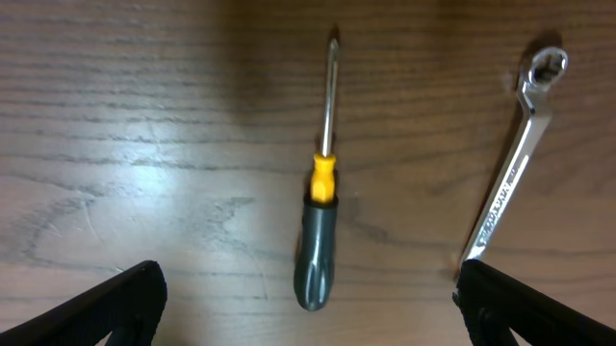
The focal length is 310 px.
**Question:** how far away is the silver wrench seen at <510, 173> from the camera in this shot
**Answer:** 17 centimetres

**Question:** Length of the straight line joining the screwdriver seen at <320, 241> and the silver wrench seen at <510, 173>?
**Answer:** 11 centimetres

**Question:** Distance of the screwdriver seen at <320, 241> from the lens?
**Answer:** 16 centimetres

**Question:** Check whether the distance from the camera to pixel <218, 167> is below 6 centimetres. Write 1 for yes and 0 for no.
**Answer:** 0

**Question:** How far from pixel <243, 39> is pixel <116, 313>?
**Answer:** 10 centimetres

